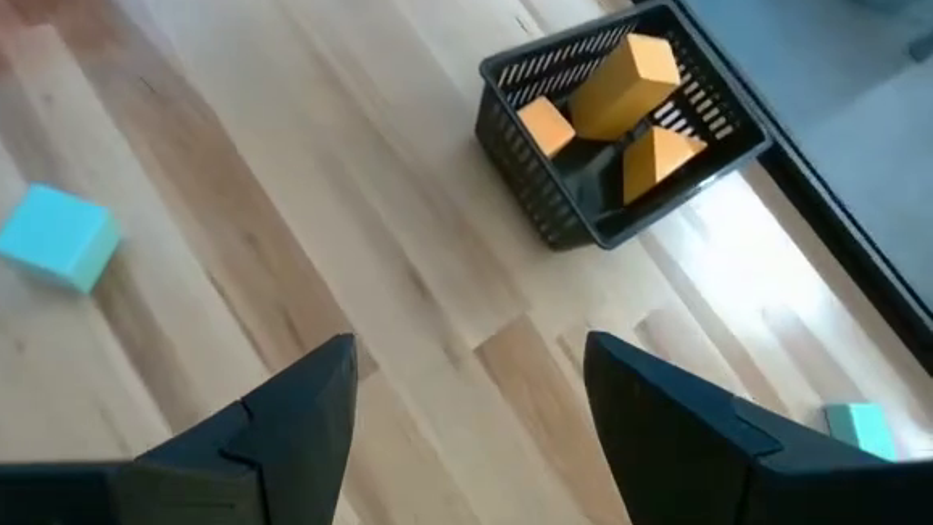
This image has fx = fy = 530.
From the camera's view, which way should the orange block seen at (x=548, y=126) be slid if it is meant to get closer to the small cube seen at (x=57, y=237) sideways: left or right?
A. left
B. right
A
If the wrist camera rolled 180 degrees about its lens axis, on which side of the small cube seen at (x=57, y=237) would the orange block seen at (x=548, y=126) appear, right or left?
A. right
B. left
B
